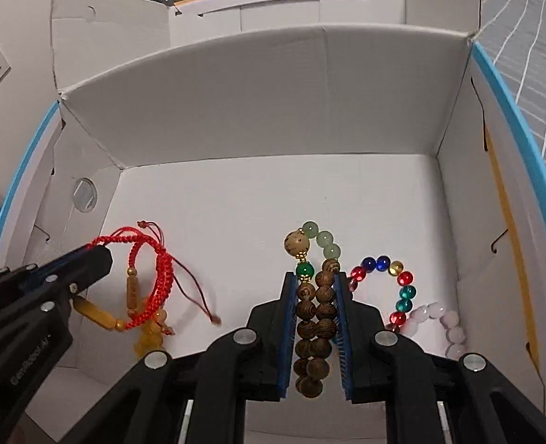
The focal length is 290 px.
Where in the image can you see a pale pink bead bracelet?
(446, 320)

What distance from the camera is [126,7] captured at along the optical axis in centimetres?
25.0

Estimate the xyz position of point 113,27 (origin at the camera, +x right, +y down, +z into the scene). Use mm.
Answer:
(-197, -217, 242)

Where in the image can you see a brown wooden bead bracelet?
(315, 318)

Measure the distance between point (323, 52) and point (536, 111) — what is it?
0.972 feet

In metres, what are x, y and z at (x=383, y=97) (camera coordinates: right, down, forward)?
(0.074, -0.086, 0.175)

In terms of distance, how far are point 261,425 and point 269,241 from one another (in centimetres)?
13.4

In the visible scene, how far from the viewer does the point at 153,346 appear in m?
0.195

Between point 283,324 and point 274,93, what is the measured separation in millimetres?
158

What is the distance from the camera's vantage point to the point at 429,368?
5.8cm

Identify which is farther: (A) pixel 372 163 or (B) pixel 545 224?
(A) pixel 372 163

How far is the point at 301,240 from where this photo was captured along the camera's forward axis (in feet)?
0.420

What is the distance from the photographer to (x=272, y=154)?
249 millimetres

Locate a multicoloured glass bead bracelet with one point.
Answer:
(386, 282)

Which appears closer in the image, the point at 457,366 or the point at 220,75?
the point at 457,366

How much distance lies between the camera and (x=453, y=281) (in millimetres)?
169

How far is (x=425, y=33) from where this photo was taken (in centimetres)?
12.3

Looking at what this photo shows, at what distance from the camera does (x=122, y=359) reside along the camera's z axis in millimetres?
201

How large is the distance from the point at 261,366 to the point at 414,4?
1.218ft

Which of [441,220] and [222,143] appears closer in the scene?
[441,220]
